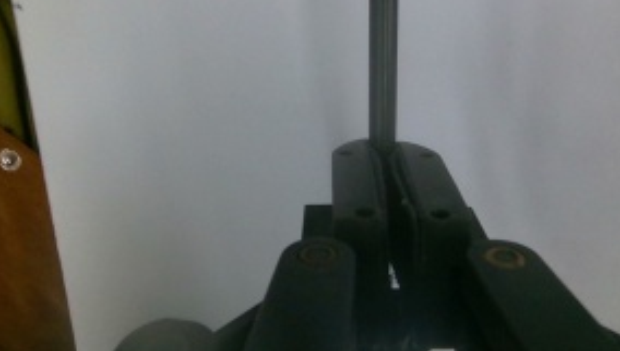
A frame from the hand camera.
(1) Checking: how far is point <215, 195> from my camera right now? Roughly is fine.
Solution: Roughly 7 inches
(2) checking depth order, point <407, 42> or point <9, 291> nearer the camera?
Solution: Point <407, 42>
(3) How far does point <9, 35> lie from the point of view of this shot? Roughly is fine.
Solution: Roughly 10 inches
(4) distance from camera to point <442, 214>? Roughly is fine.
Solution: Roughly 3 inches
